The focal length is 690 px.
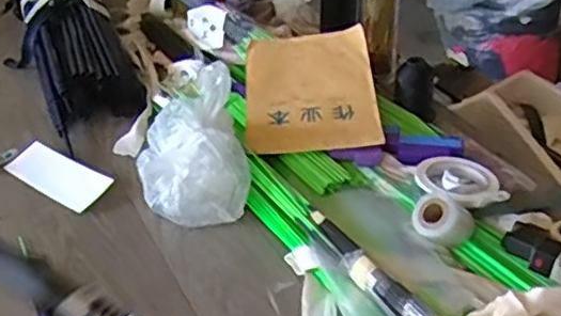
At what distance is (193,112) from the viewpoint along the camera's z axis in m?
0.874

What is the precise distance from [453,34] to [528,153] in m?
1.690

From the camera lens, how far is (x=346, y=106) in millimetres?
971

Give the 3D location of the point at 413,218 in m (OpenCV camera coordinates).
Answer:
(0.149, 0.068, 0.768)

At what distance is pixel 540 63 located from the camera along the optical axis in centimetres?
263.5

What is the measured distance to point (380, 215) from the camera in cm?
80.4

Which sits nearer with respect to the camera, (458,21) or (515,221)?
(515,221)

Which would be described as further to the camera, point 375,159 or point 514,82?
point 514,82

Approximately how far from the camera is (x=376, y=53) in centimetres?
111.2

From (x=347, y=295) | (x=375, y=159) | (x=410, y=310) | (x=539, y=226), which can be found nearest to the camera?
(x=410, y=310)

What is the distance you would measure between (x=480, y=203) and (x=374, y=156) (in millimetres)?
157

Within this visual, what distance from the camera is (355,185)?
871mm

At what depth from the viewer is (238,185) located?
0.841 m

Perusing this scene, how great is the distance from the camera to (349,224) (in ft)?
2.541

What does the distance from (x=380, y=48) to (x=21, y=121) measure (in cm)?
56.9

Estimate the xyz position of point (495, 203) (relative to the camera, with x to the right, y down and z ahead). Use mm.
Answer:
(260, 55, 822)

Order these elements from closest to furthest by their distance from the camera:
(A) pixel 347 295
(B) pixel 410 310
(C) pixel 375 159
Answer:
(B) pixel 410 310 → (A) pixel 347 295 → (C) pixel 375 159

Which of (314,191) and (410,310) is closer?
(410,310)

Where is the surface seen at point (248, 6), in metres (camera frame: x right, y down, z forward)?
(-0.058, -0.277, 1.268)

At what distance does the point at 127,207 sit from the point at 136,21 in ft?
1.814

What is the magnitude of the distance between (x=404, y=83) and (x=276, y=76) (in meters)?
0.191

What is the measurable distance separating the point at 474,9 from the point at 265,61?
181.1 cm

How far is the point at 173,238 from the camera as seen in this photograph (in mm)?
835
